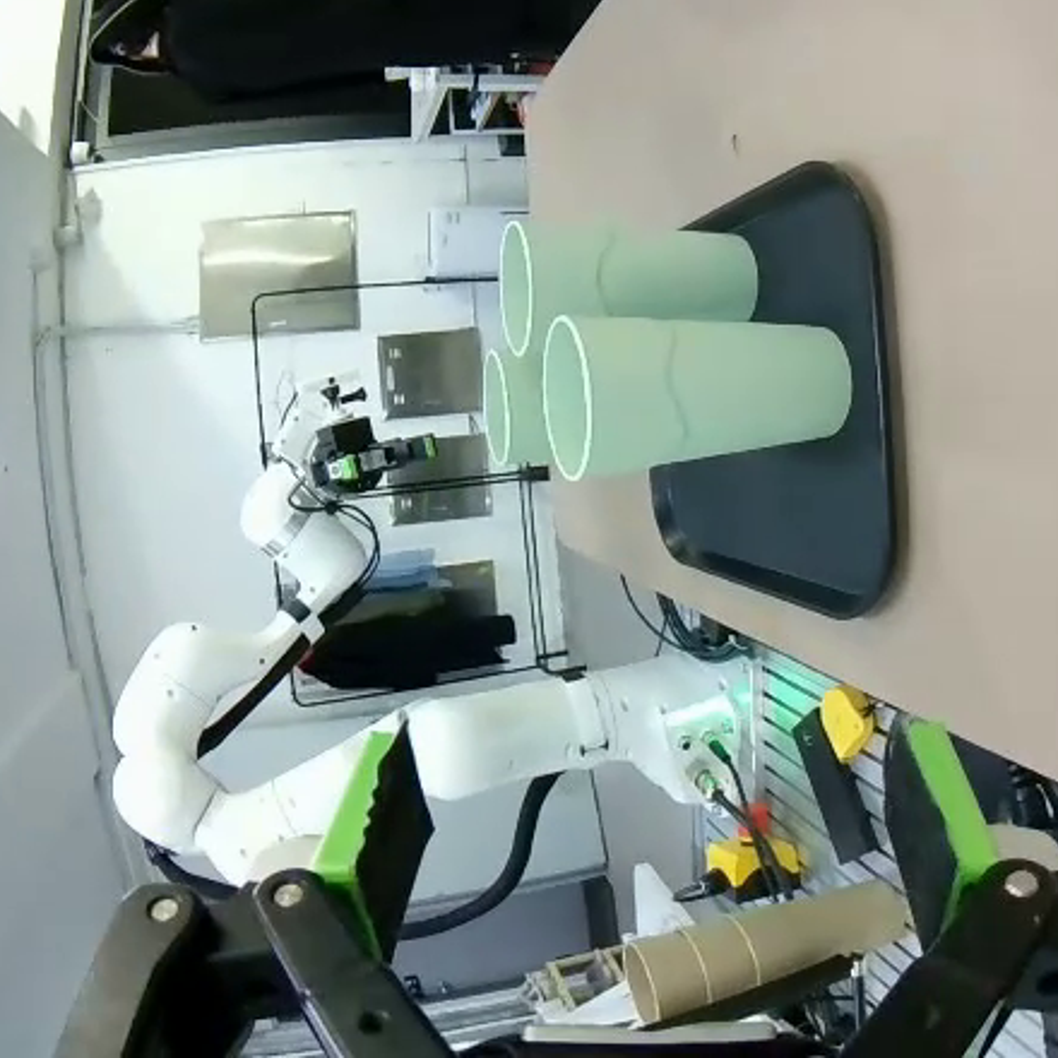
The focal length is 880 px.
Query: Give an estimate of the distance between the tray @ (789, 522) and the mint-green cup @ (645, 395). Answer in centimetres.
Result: 17.6 cm.
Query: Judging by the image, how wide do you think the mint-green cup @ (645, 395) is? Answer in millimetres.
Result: 71 mm.
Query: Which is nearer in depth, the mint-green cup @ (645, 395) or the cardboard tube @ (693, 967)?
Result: The mint-green cup.
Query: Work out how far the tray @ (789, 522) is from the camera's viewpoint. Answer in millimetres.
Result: 562 mm.
